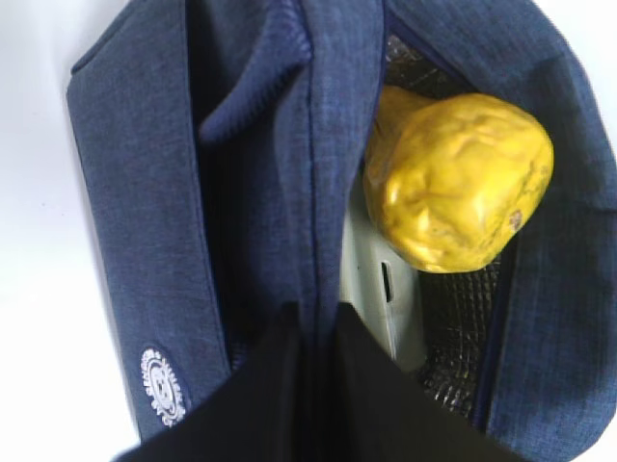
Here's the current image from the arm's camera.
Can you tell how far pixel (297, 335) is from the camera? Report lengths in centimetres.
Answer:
about 9.8 centimeters
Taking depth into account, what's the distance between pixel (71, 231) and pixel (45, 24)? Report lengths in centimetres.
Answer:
about 8.3 centimeters
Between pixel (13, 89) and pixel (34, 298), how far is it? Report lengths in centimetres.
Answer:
about 8.2 centimeters
